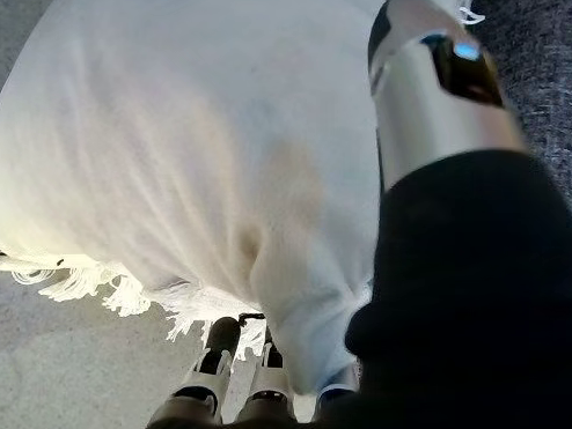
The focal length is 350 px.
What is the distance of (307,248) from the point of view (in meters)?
0.10

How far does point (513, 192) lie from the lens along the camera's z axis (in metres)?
0.05

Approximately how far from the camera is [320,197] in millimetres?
104

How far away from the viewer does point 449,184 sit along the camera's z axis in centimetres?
5.6

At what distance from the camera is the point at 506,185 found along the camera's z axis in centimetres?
5.3

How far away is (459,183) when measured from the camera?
0.183 ft

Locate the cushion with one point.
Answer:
[167,125]
